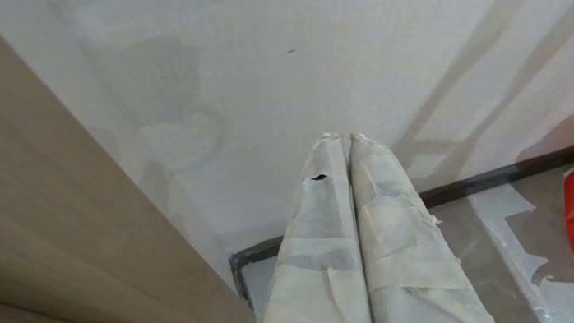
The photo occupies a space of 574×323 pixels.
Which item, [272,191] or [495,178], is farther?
[495,178]

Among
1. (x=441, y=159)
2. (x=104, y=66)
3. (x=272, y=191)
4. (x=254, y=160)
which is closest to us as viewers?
(x=104, y=66)

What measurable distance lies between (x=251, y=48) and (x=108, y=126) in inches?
3.81

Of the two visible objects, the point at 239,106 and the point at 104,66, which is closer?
the point at 104,66

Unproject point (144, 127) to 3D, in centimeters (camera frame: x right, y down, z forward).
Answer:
(-9.6, -2.2, 36.4)

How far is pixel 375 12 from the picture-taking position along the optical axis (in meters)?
0.32

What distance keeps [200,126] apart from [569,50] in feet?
1.03

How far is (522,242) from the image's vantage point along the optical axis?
0.72 meters

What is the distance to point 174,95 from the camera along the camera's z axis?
0.34 m

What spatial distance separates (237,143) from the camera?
0.42 meters

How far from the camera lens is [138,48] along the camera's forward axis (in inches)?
11.49

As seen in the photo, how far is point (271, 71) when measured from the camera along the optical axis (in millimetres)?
350

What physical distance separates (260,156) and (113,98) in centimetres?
16.1

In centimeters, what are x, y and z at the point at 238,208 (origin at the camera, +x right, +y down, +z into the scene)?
(-5.1, 4.9, 55.5)

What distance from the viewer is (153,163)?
396 mm

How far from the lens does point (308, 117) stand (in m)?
0.42

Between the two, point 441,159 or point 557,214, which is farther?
point 557,214

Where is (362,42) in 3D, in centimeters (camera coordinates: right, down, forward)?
(4.9, -7.7, 34.9)

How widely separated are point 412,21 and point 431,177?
353 mm

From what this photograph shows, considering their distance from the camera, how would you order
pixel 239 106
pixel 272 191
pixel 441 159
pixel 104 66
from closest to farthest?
pixel 104 66 < pixel 239 106 < pixel 272 191 < pixel 441 159

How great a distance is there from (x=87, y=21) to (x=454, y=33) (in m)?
0.24

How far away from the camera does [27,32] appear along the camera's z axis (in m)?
0.24
